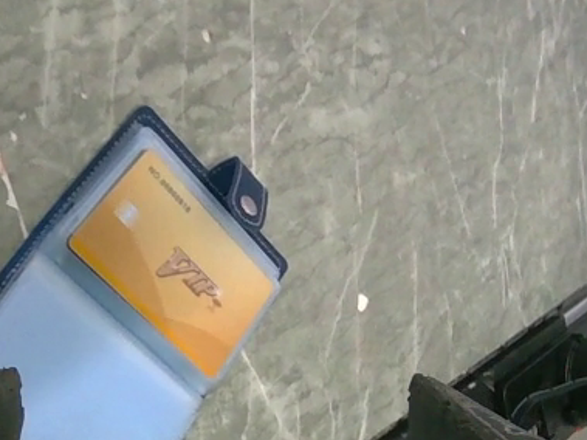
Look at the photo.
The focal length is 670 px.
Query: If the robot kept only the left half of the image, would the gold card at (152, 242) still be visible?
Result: yes
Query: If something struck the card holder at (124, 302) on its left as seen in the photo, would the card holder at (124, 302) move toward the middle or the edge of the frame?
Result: the middle
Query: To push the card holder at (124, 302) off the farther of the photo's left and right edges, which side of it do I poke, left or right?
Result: left
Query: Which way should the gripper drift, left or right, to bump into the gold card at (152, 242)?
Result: left
